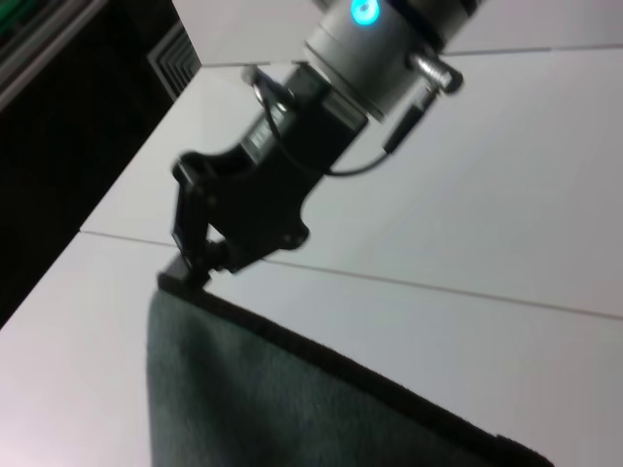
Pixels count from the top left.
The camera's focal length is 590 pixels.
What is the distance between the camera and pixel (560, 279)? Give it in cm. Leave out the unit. 54.5
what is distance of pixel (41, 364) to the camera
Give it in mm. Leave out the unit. 720
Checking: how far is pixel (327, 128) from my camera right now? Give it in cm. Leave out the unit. 34.1
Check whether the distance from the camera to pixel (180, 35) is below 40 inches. No.
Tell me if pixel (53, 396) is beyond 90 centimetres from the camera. No.
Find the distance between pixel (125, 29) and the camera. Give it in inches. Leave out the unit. 88.9
